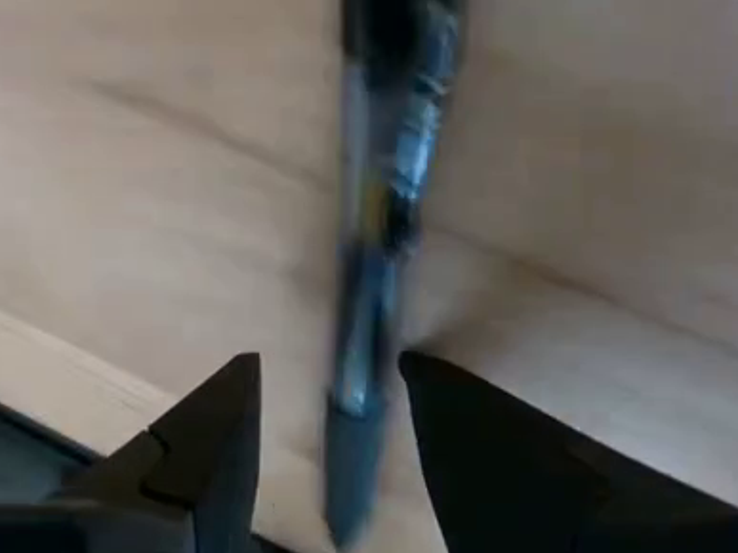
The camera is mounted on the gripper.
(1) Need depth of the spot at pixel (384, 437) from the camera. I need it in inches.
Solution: 4.7 inches.
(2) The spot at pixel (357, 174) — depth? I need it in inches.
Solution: 3.4 inches.
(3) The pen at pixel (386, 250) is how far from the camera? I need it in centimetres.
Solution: 9.2 centimetres.
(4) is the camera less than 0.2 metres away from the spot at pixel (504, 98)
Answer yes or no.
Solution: Yes.
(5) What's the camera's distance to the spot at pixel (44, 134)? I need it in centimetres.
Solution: 10.0 centimetres.
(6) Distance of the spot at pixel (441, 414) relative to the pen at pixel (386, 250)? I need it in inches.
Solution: 1.0 inches.
